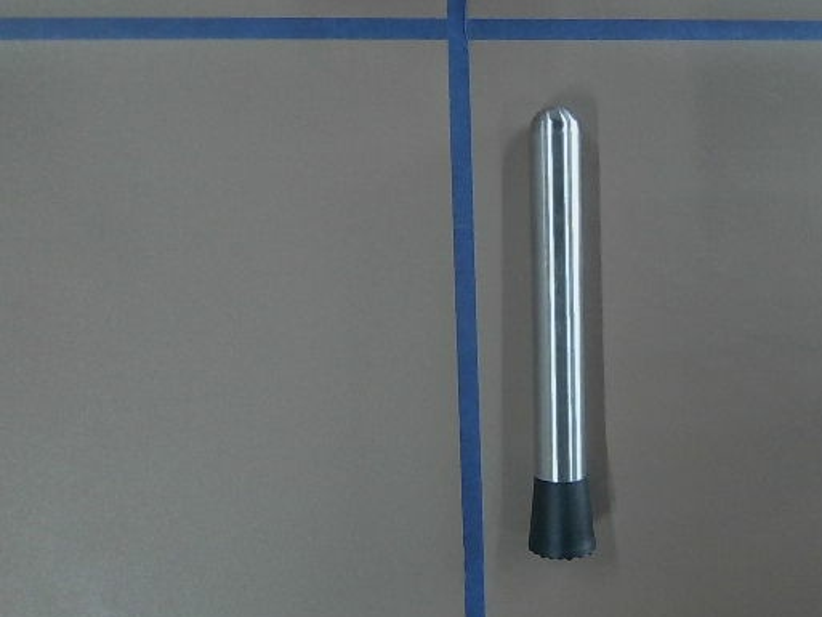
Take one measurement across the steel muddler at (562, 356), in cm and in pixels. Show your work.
Real size ≈ 20.8 cm
Edges: (562, 108), (562, 558)
Apparent size = 558 − 108 = 450 px
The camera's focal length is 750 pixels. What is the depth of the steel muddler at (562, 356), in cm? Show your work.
Distance from the camera = focal length × real size ÷ apparent size = 750 × 20.8 ÷ 450 = 34.7 cm
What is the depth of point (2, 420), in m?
0.339
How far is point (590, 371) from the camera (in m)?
0.367
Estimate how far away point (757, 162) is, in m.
0.371
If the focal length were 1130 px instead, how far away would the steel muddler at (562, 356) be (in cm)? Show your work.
Distance from the camera = focal length × real size ÷ apparent size = 1130 × 20.8 ÷ 450 = 52.2 cm
